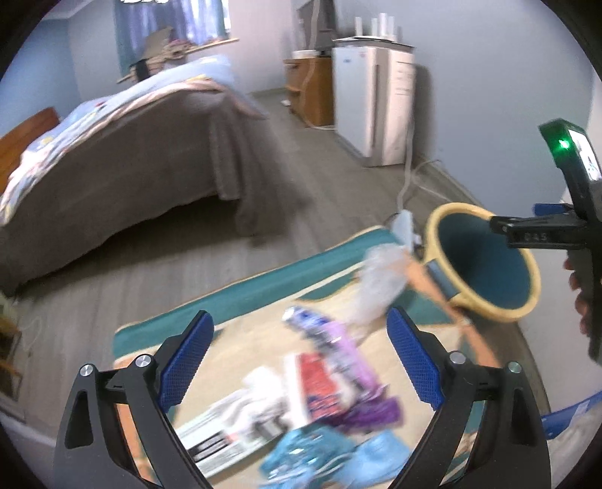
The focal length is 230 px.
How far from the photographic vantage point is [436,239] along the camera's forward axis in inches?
12.58

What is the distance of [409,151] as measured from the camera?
0.917 m

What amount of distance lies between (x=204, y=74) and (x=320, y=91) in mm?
999

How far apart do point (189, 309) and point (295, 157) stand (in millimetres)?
987

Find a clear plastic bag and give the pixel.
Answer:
(380, 286)

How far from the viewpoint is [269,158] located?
1.118m

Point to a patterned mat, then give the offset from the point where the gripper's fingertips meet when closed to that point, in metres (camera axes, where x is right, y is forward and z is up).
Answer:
(241, 297), offset (-0.084, 0.180, -0.034)

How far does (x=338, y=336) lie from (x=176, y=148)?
611 mm

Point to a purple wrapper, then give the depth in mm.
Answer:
[339,350], 227 mm

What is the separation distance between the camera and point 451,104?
636mm

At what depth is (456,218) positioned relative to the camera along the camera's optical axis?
1.270 feet

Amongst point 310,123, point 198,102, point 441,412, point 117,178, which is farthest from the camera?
point 310,123

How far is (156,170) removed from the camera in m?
0.553

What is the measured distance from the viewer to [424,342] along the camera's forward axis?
0.077 metres

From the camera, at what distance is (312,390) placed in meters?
0.211

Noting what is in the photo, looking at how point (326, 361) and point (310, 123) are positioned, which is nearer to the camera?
point (326, 361)

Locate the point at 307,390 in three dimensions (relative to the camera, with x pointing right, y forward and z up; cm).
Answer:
(0.7, 21.2, -15.0)

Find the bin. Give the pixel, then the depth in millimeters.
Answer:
[485, 263], 409 millimeters

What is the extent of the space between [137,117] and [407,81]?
3.283 ft

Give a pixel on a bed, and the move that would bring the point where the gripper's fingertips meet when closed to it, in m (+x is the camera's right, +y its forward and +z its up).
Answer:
(113, 158), offset (-0.567, 0.355, 0.306)

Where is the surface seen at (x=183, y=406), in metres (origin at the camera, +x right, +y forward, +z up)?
(-0.149, 0.215, -0.201)

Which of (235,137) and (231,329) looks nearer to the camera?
(231,329)

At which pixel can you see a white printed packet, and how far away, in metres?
(233,425), 0.190 metres
